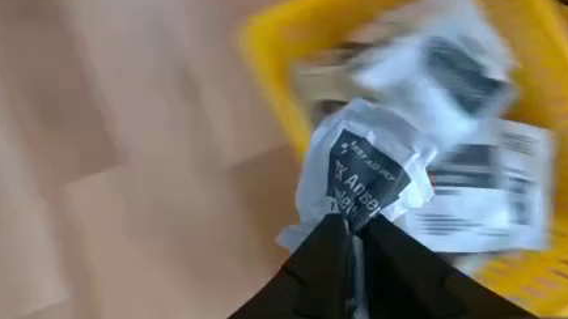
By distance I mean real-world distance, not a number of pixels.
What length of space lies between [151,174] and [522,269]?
0.17 metres

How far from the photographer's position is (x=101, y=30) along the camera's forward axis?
0.688 ft

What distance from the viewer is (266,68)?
0.15 meters

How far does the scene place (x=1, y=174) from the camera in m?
0.20

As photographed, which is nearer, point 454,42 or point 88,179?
point 454,42

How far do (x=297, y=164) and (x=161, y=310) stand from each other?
0.305ft

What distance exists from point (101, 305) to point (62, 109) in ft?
0.30

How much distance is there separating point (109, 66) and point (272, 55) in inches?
3.56

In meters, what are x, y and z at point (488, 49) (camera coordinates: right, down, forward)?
(0.089, -0.048, 0.176)

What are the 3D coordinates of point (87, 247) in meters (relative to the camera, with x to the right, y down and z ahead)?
(-0.090, 0.041, 0.202)

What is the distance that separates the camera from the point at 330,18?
0.17 m

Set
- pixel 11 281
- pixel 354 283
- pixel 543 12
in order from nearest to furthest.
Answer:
1. pixel 354 283
2. pixel 543 12
3. pixel 11 281

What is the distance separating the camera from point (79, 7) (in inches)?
8.27

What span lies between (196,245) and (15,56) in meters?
0.12

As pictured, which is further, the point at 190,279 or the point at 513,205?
the point at 190,279

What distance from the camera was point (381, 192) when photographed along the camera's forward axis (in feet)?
0.34

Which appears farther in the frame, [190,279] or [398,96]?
[190,279]

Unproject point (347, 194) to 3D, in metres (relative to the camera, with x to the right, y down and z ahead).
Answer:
(0.016, 0.009, 0.106)

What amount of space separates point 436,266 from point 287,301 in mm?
28

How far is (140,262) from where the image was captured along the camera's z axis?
0.663ft

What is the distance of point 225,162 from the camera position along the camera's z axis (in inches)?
8.14

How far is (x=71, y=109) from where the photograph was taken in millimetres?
206

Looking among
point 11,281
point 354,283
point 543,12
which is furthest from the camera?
point 11,281
